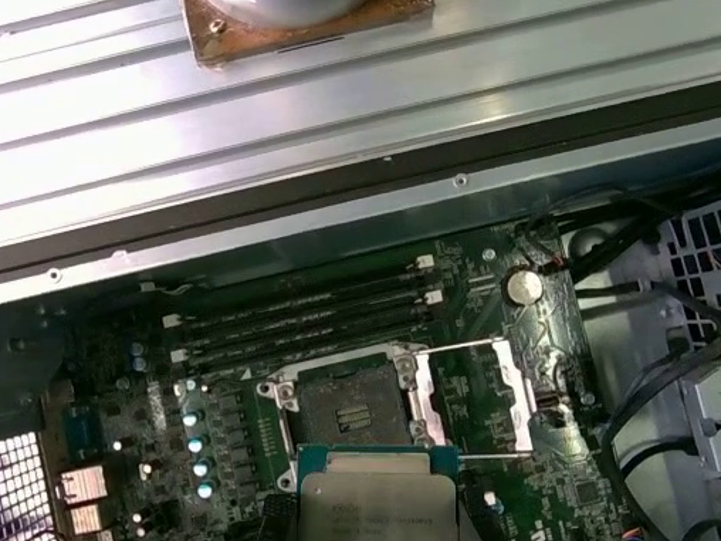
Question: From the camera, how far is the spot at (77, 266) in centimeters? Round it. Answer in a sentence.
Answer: Judging by eye, the spot at (77, 266) is 18 centimetres from the camera.

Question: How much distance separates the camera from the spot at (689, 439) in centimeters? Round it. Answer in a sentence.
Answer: The spot at (689, 439) appears at a camera distance of 33 centimetres.

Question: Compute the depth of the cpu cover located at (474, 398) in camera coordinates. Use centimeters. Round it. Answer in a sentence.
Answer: The cpu cover located at (474, 398) is at a depth of 33 centimetres.

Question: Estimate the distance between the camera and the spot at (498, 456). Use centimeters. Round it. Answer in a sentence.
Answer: Seen from the camera, the spot at (498, 456) lies at a depth of 32 centimetres.

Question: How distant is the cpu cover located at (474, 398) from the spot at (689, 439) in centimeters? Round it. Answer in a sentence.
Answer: distance from the spot at (689, 439) to the cpu cover located at (474, 398) is roughly 13 centimetres

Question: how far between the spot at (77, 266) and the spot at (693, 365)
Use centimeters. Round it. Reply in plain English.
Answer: Straight-line distance, the spot at (77, 266) to the spot at (693, 365): 26 centimetres.

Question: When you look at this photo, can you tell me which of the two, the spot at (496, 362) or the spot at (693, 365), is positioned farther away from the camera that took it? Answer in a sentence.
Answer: As for the spot at (496, 362) and the spot at (693, 365), the farther away is the spot at (496, 362).

